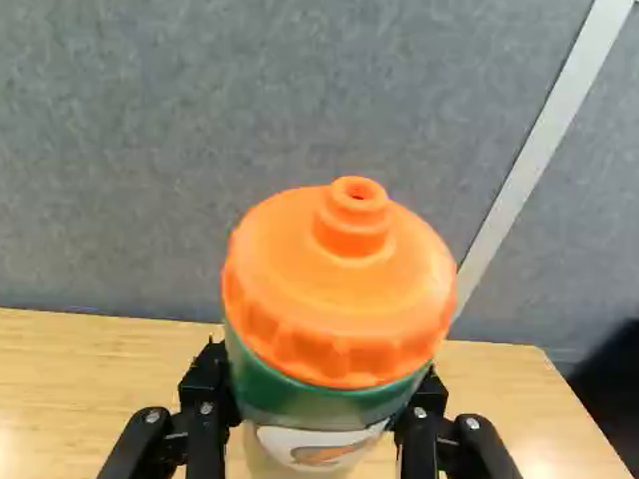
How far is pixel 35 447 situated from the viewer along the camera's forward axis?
0.299 m

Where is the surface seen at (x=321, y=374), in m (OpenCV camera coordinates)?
(0.000, 0.032, 0.072)

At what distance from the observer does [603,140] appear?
39.8 cm

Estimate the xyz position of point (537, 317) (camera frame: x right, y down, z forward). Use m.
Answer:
(0.381, 0.138, 0.552)

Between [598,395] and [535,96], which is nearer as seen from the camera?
[535,96]

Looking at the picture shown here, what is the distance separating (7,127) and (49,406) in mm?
318

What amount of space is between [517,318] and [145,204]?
2.012 feet

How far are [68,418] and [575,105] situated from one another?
0.671 m

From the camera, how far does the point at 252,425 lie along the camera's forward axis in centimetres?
10.0

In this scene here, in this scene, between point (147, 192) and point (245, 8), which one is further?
point (147, 192)

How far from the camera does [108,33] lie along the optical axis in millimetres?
316

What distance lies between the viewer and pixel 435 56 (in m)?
0.345

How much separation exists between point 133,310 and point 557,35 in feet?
2.090

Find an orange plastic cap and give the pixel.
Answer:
(333, 298)

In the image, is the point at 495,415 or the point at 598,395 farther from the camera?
the point at 598,395

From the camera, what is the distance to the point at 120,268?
451 millimetres

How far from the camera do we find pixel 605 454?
1.285 ft

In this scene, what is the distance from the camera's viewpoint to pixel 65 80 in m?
0.332
